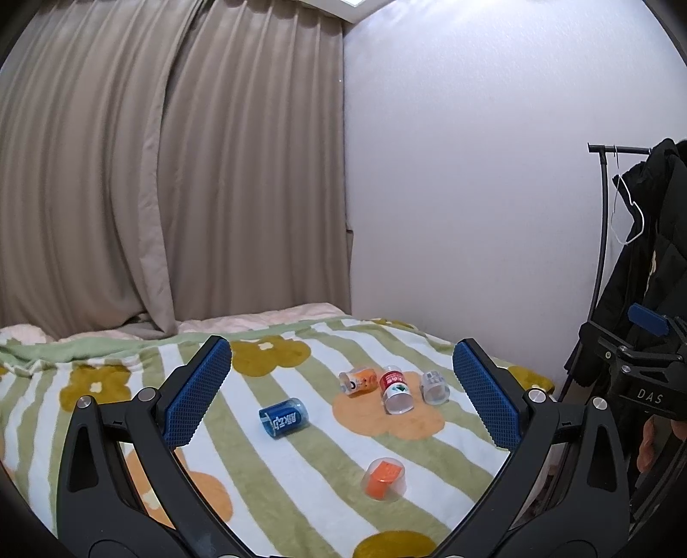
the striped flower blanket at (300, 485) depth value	33 centimeters.
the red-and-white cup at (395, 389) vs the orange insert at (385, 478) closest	The orange insert.
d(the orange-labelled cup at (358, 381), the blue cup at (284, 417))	21 centimeters.
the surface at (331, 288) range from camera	133 centimeters.
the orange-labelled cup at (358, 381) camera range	59 centimeters.
